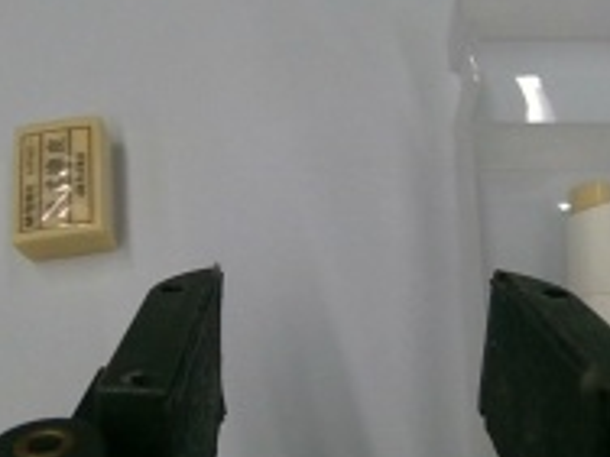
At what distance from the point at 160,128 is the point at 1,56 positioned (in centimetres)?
5.5

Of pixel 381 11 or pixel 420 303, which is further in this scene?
pixel 381 11

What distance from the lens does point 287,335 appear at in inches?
6.54

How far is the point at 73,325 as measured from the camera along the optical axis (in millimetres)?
169

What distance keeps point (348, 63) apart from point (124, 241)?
7.8 cm

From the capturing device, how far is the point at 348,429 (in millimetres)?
156

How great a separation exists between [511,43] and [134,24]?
107 mm

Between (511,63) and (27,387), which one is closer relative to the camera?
(27,387)

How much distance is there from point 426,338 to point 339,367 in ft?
0.071

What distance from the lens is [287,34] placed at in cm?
20.3

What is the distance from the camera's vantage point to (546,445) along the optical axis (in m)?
0.081

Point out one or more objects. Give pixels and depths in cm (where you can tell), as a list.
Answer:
- clear box [601,63]
- eraser [66,186]: 17.0 cm
- white pen [598,251]: 15.9 cm

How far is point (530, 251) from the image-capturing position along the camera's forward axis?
173 millimetres

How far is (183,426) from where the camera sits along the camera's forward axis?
0.251ft

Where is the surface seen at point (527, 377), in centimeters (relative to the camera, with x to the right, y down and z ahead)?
(2.7, 1.8, 8.7)

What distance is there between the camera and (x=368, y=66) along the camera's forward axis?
19.7 centimetres

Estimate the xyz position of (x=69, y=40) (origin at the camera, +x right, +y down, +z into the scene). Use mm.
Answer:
(-68, -54, 205)

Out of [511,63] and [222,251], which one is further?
[511,63]
